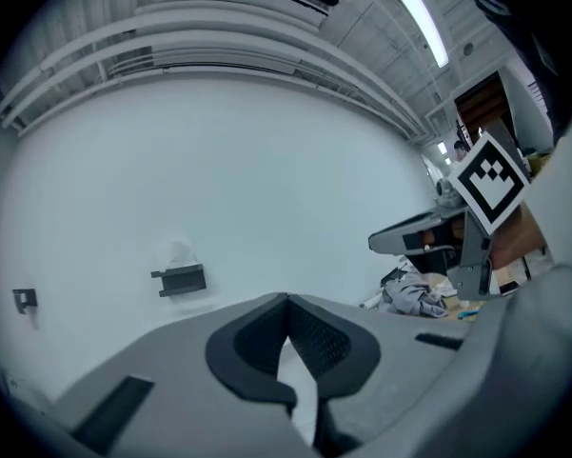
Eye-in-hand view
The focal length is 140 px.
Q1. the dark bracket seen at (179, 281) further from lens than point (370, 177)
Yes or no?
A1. no

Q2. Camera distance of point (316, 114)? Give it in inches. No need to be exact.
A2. About 41 in.

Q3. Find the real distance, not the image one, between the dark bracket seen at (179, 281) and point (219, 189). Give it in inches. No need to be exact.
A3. roughly 16 in

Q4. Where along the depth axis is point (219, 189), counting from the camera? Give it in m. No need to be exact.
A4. Depth: 0.60 m.

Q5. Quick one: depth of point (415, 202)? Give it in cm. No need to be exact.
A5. Depth: 146 cm.

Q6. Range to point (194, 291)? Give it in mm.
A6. 475 mm, roughly.

